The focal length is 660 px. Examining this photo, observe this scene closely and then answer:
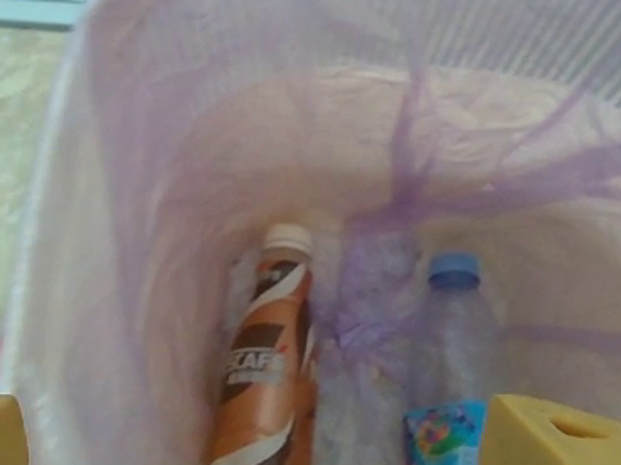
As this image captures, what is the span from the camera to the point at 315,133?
350 millimetres

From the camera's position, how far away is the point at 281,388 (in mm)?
388

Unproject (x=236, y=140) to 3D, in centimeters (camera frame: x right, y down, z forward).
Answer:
(-3.7, -4.6, 32.5)

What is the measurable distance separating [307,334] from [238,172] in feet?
0.380

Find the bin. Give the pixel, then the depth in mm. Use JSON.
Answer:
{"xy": [76, 208], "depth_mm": 174}

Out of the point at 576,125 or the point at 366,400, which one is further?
the point at 366,400

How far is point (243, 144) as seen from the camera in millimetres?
335

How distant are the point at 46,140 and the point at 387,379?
0.327m

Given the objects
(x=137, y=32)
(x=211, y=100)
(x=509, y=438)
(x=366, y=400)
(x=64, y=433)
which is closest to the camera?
(x=509, y=438)

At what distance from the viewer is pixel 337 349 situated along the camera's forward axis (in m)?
0.447

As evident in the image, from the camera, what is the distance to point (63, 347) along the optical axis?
0.171 metres

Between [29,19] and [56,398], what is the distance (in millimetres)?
439

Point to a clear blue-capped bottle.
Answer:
(450, 393)

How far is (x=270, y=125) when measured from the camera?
0.329 meters

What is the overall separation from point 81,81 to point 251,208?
0.775 ft

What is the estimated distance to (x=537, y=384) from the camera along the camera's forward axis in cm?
40.2

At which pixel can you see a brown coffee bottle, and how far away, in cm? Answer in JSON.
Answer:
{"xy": [266, 369], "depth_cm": 39.2}

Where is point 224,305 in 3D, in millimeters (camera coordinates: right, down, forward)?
(-56, 47, 432)

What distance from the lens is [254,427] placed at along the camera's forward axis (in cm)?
38.0
